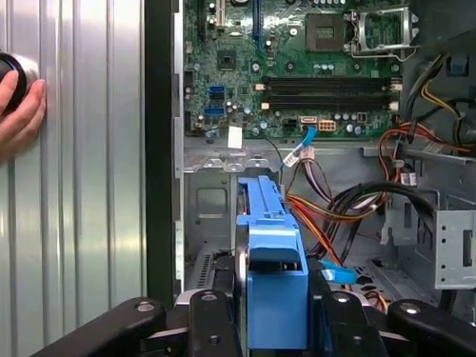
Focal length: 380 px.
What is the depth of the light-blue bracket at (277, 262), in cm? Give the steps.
True span ≈ 2.0 cm
Edges: (248, 265), (305, 260)
Apparent span = √((305 - 248)² + (265 - 260)²) = 57 px
Distance = focal length × true span / apparent span = 380 × 2.0 / 57 = 13.3 cm
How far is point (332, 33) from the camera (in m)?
0.421
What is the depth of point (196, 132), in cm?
42.3
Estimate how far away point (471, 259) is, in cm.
28.3
